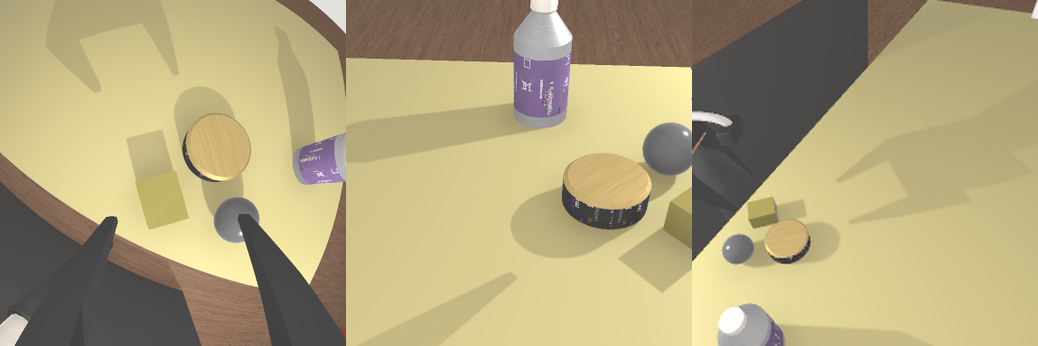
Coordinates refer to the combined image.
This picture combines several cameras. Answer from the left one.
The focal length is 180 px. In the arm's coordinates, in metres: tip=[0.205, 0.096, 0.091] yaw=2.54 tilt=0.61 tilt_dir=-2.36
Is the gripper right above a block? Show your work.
Block: pixel (161, 199)
Spot straight below the gripper: (170, 210)
Gap right in the image: about -0.008 m
Gap up in the image: about 0.012 m
Image right, in the arm's axes = (cos(yaw), sin(yaw)) = (cos(2.54), sin(2.54)) = (-0.824, 0.566)
Image up, in the arm's axes = (-sin(yaw), cos(yaw)) = (-0.566, -0.824)
Move = gap right * image right + gap up * image up = -0.008 * (-0.824, 0.566) + 0.012 * (-0.566, -0.824) = (0.000, -0.014) m
New position = tip + move = (0.205, 0.096) + (0.000, -0.014) = (0.205, 0.082) m
Length of the move = sqrt(0.000^2 + (-0.014)^2) = 0.014 m
Lined up (within 0.02 m)? 0.014 < 0.02, so yes
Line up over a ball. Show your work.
Ball: pixel (230, 218)
Spot straight below the gripper: (170, 210)
Gap right in the image: about 0.063 m
Gap up in the image: about -0.011 m
Image right, in the arm's axes = (cos(yaw), sin(yaw)) = (cos(2.54), sin(2.54)) = (-0.824, 0.566)
Image up, in the arm's axes = (-sin(yaw), cos(yaw)) = (-0.566, -0.824)
Move = gap right * image right + gap up * image up = 0.063 * (-0.824, 0.566) + (-0.011) * (-0.566, -0.824) = (-0.046, 0.045) m
New position = tip + move = (0.205, 0.096) + (-0.046, 0.045) = (0.159, 0.141) m
Length of the move = sqrt((-0.046)^2 + 0.045^2) = 0.064 m
Lined up to begin with (within 0.02 m)? 0.064 >= 0.02, so no
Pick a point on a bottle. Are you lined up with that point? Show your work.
Bottle: pixel (336, 159)
Spot straight below the gripper: (170, 210)
Gap right in the image: about 0.211 m
Gap up in the image: about 0.050 m
Image right, in the arm's axes = (cos(yaw), sin(yaw)) = (cos(2.54), sin(2.54)) = (-0.824, 0.566)
Image up, in the arm's axes = (-sin(yaw), cos(yaw)) = (-0.566, -0.824)
Move = gap right * image right + gap up * image up = 0.211 * (-0.824, 0.566) + 0.050 * (-0.566, -0.824) = (-0.202, 0.078) m
New position = tip + move = (0.205, 0.096) + (-0.202, 0.078) = (0.003, 0.174) m
Length of the move = sqrt((-0.202)^2 + 0.078^2) = 0.217 m
Lined up (within 0.02 m)? 0.217 >= 0.02, so no
